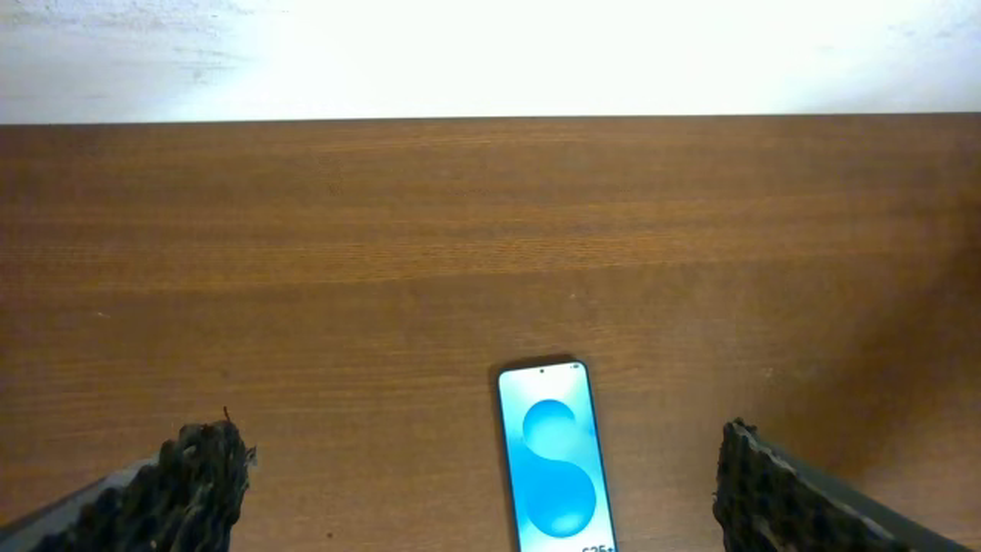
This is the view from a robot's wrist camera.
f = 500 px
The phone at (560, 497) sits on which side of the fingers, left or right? right
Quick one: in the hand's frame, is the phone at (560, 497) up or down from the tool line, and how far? down: 25.1 cm
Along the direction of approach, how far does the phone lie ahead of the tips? approximately 20.0 cm
